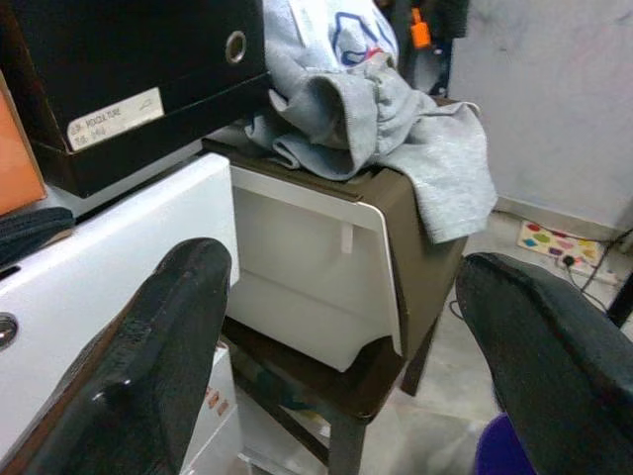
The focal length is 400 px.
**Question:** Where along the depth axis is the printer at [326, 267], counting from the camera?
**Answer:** 16.0 in

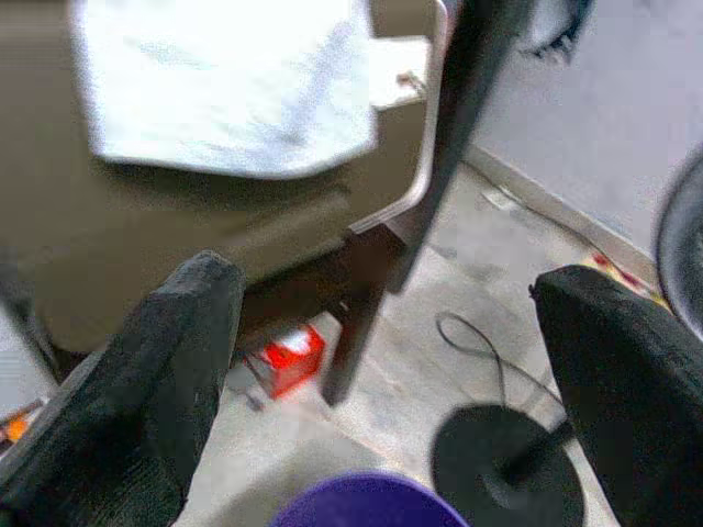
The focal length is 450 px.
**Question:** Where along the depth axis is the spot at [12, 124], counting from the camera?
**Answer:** 8.2 in

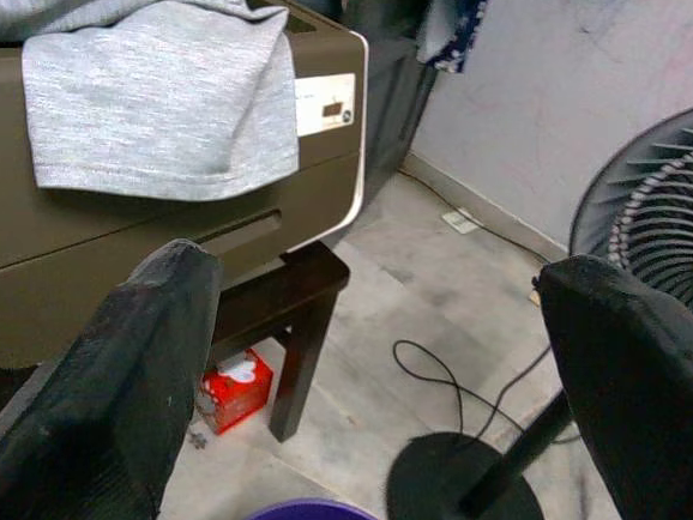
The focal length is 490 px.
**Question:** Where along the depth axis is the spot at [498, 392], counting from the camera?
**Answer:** 42.0 in

